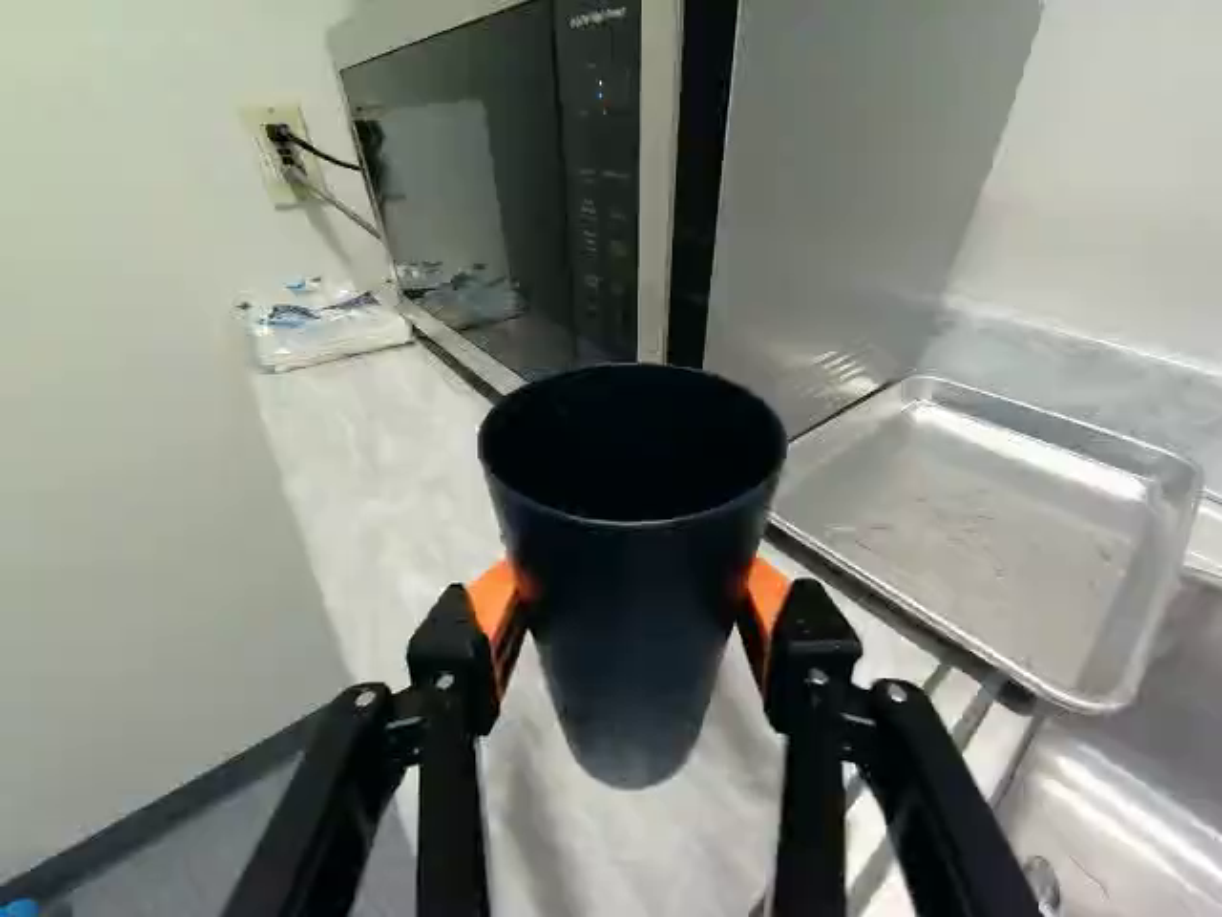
> How far off is the dark cup at (x=631, y=472) from the metal tray at (x=1012, y=524) in inches?
approx. 12.6 in
> In the real world, how wide is the dark cup in inches?
approx. 2.6 in
> How much distance separates the camera from the metal tray in inches?
approx. 13.1 in
> What is the true length of the dark cup, not its size in pixels in inches?
approx. 5.0 in
> In this picture, how far from the camera is the dark cup in inches?
approx. 7.3 in
